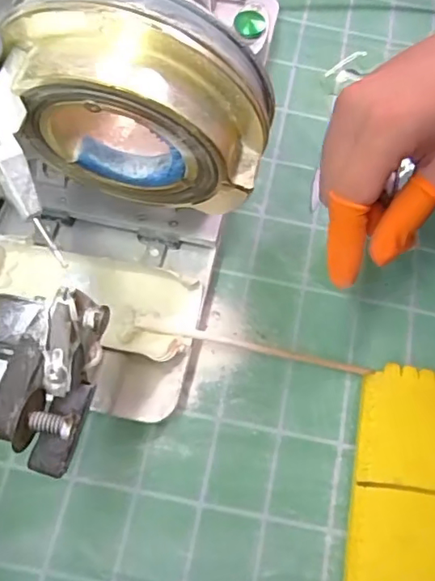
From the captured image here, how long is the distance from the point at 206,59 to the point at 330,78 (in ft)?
0.860

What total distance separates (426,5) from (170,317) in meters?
0.363

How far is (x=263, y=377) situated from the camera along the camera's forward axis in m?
0.351

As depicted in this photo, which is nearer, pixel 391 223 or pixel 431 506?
pixel 391 223

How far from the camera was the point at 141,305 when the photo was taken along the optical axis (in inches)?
13.48

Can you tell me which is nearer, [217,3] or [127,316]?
[127,316]

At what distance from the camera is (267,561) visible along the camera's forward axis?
0.319 m

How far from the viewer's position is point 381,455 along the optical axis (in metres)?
0.322

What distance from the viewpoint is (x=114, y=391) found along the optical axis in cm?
32.5

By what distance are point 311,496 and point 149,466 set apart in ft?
0.324

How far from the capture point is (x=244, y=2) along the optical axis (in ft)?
1.371

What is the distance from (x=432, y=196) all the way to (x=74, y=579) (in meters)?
0.286

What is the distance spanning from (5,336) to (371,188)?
179mm

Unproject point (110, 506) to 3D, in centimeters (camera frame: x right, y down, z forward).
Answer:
(-6.0, 12.2, 33.1)

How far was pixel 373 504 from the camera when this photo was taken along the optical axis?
31.3 centimetres

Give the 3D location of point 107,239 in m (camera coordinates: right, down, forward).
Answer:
(-0.073, -0.036, 0.366)

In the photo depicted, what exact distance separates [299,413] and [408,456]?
70 mm

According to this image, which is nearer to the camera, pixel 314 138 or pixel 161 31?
pixel 161 31

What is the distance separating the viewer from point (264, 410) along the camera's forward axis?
0.345 meters

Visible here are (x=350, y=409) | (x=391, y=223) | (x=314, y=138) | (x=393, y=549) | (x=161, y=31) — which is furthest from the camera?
(x=314, y=138)

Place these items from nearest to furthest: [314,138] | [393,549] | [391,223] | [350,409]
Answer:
1. [391,223]
2. [393,549]
3. [350,409]
4. [314,138]

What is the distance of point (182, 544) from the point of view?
32.3cm

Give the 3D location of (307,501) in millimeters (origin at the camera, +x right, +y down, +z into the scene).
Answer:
(56, 125, 330)
